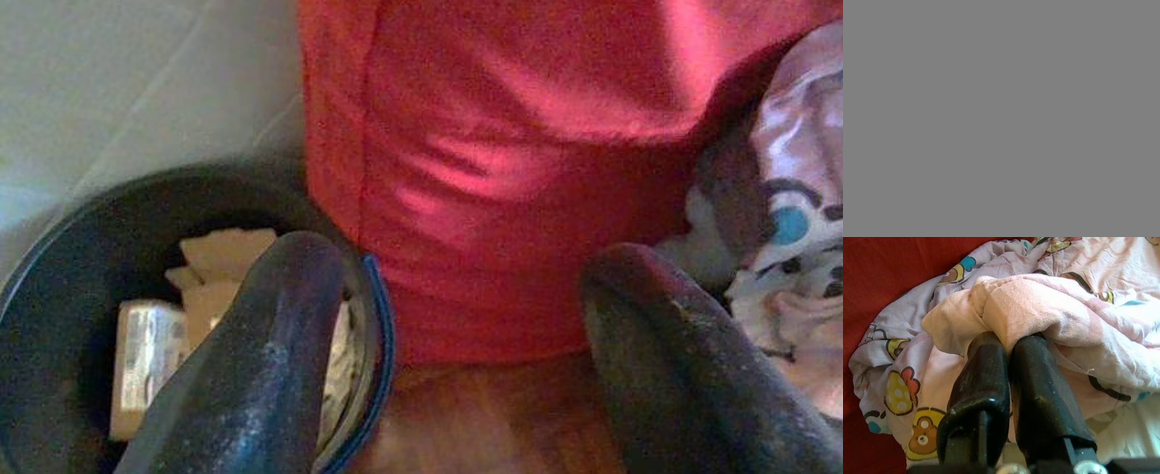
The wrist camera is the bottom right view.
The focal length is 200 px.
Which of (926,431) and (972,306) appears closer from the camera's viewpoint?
(972,306)

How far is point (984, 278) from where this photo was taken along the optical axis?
0.104 meters

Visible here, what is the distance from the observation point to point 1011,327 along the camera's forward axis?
0.075 m

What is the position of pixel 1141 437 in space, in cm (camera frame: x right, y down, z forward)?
(19.2, 11.4, 26.6)

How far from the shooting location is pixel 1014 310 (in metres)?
0.080

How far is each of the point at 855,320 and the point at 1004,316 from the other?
352 mm

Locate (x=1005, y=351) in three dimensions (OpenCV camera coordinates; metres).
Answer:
(0.002, -0.001, 0.072)

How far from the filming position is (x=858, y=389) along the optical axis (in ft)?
1.223

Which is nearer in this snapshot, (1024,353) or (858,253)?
(1024,353)

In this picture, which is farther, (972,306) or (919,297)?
(919,297)

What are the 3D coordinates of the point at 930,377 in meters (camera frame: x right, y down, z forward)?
(-0.097, 0.033, 0.274)

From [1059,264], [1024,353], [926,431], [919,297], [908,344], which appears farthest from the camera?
[1059,264]

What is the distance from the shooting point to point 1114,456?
0.842ft

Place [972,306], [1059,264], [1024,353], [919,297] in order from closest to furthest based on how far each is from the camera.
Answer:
[1024,353] → [972,306] → [919,297] → [1059,264]

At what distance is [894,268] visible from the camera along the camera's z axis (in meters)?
0.322

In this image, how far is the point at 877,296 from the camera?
1.110 feet

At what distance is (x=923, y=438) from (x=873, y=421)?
6.44 inches

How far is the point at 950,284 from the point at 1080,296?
320 millimetres

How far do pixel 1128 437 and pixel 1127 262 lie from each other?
0.357m

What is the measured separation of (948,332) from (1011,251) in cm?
47.5

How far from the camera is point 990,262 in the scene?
1.491 feet

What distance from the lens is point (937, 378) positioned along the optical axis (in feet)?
0.899

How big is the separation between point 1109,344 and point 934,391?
0.745ft
